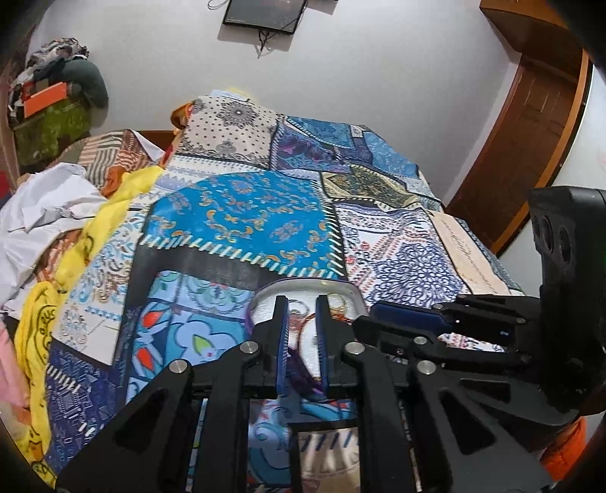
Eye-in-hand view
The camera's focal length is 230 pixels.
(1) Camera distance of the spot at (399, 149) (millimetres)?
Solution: around 1615 millimetres
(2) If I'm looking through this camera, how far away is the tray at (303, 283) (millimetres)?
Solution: around 194 millimetres
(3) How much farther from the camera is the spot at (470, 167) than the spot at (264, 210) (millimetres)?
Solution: around 1436 millimetres
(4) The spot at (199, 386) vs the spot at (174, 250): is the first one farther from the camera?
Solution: no
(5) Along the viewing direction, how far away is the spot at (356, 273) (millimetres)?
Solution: around 259 millimetres
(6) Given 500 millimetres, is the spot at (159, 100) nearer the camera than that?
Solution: no
